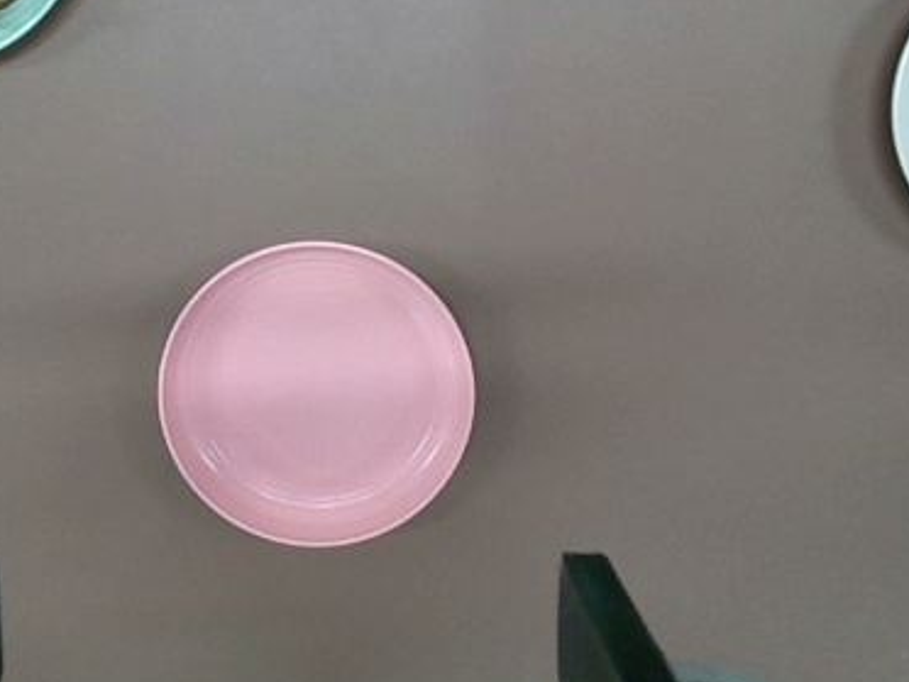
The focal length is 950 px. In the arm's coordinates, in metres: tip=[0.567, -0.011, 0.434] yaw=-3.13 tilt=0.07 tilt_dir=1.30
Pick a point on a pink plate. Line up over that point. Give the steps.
Pink plate: at (316, 365)
Where the gripper would land: (340, 204)
Error right in the image ~ -0.018 m
Error up in the image ~ -0.104 m
Image right, in the arm's axes = (cos(yaw), sin(yaw)) = (cos(-3.13), sin(-3.13)) = (-1.000, -0.012)
Image up, in the arm's axes = (-sin(yaw), cos(yaw)) = (0.012, -1.000)
Move = error right * image right + error up * image up = -0.018 * (-1.000, -0.012) + (-0.104) * (0.012, -1.000) = (0.017, 0.104) m
New position = tip + move = (0.567, -0.011) + (0.017, 0.104) = (0.584, 0.093) m
Distance to move = sqrt(0.017**2 + 0.104**2) = 0.105 m
Lined up before the move (within 0.02 m)? 0.105 >= 0.02, so no
